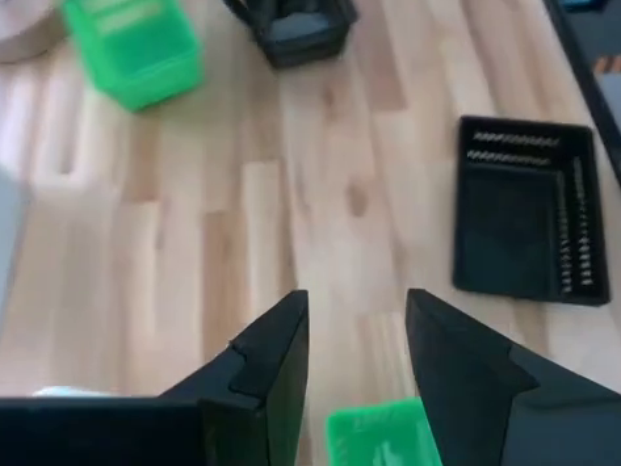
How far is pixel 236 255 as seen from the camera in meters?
0.398

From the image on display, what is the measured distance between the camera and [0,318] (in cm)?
38.6

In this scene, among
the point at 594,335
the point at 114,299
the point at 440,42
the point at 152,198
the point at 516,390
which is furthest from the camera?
the point at 440,42

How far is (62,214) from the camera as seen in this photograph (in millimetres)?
429

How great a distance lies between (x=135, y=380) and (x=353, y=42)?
1.352ft

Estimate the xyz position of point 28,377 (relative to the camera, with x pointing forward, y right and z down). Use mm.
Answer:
(372, -245, 126)

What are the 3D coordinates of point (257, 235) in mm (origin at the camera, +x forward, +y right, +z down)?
(404, -49, 3)

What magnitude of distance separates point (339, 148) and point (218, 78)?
16.5 cm

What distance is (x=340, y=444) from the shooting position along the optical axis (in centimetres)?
29.0

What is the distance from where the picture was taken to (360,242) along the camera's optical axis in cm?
39.3

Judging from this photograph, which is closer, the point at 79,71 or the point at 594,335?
the point at 594,335

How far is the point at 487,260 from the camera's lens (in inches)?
14.75

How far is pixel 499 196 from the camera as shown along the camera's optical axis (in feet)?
1.300

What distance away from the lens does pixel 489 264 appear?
0.373 metres

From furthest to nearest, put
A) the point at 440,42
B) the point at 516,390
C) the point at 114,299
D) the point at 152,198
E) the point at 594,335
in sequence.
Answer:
the point at 440,42
the point at 152,198
the point at 114,299
the point at 594,335
the point at 516,390

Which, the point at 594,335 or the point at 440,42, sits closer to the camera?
the point at 594,335

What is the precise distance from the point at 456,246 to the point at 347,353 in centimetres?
13.2

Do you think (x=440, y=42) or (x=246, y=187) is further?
(x=440, y=42)

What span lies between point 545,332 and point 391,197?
17.8cm

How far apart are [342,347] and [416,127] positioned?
0.232 metres

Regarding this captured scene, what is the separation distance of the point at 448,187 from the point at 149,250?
0.292 meters

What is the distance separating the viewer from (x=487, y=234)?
383 millimetres

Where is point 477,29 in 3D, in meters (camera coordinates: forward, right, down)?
(0.474, 0.189, -0.230)
